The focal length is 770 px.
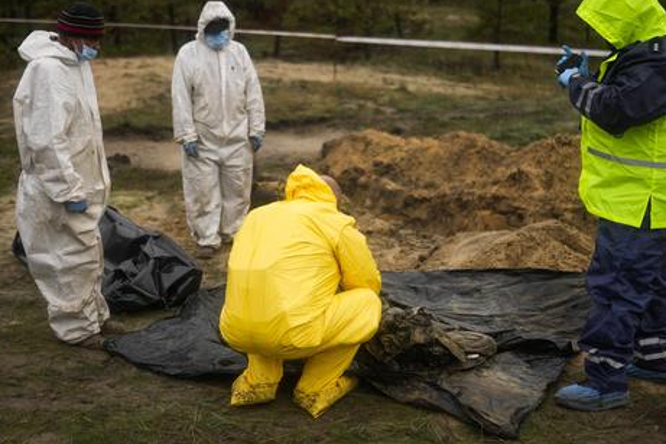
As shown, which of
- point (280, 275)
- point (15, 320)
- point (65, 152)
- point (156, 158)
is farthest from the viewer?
point (156, 158)

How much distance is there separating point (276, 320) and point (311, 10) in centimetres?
1552

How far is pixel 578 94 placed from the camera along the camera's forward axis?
3522mm

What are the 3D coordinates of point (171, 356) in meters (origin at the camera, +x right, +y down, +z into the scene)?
(-0.88, 0.73, 4.20)

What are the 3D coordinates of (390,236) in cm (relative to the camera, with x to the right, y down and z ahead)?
(50, 12, 666)

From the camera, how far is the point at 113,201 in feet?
25.3

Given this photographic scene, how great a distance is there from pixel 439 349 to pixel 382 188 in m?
3.96

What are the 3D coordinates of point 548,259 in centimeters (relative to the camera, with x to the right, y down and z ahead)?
(149, 26, 530)

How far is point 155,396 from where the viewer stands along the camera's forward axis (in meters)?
3.81

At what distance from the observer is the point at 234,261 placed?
3.45 m

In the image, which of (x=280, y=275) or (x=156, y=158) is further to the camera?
(x=156, y=158)

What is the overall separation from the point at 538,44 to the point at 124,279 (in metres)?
16.2

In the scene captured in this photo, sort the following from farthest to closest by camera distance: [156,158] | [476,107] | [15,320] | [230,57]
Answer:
[476,107] > [156,158] > [230,57] > [15,320]

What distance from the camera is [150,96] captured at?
12272mm

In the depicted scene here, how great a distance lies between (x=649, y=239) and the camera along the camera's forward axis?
11.4ft

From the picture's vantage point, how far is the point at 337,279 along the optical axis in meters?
3.54

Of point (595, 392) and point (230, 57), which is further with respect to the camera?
point (230, 57)

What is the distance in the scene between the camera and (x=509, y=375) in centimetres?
390

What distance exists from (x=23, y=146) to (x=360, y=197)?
4152 millimetres

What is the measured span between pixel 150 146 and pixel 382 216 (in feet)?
13.3

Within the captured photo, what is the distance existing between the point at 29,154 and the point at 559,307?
318cm

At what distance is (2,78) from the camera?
44.1 feet

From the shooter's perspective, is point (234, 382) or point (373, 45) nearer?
point (234, 382)
